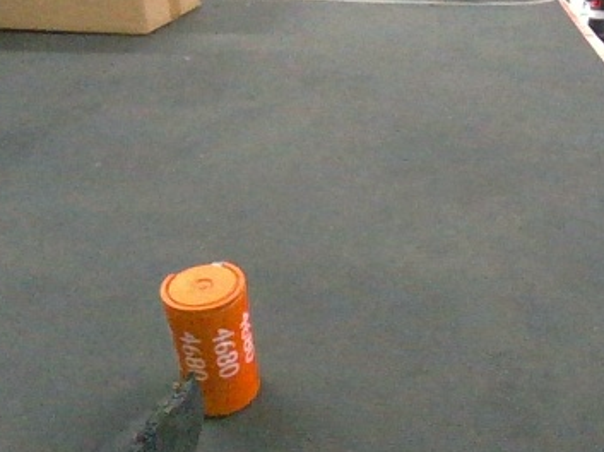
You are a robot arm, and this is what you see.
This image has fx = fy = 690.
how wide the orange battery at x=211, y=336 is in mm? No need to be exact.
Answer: 42
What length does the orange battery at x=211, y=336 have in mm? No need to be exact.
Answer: 88
